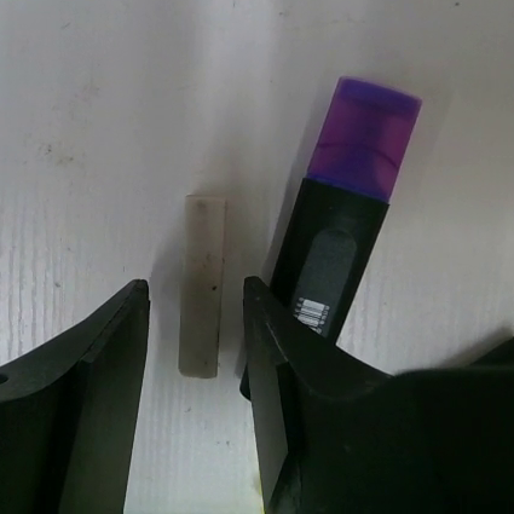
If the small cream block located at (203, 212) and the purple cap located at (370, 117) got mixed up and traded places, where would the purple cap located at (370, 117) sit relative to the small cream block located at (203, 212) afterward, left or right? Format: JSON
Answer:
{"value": "left"}
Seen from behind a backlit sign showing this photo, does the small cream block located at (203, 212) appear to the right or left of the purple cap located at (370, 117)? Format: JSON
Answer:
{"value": "right"}
